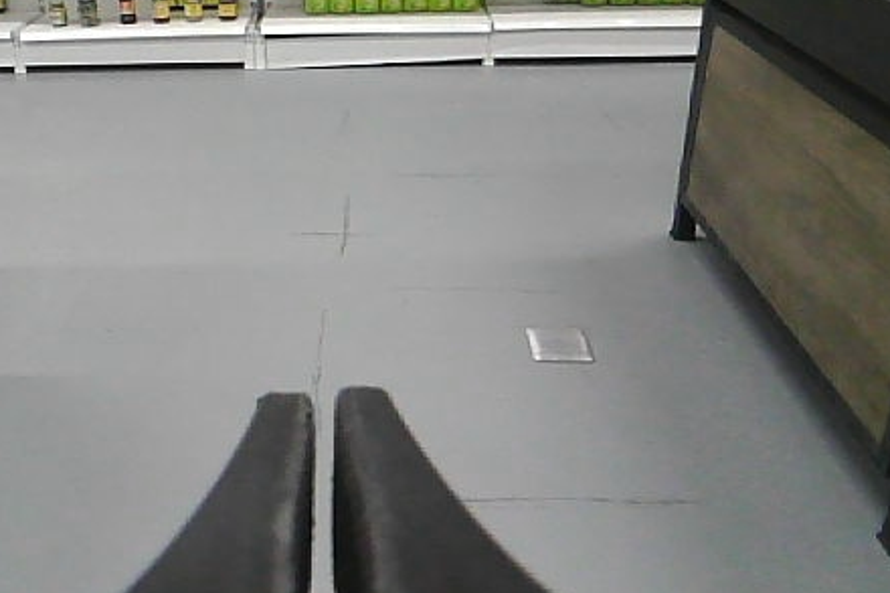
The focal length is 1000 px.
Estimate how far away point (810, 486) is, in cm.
154.4
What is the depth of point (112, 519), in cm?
152.8
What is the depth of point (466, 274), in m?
2.25
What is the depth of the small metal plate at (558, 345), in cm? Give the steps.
Physical size ≈ 11.7 cm
Opposite edges: (528, 345), (589, 345)
Size in pixels = 589 − 528 = 61 px
Depth = focal length × physical size ÷ size in pixels = 1000 × 11.7 ÷ 61 = 191.8 cm
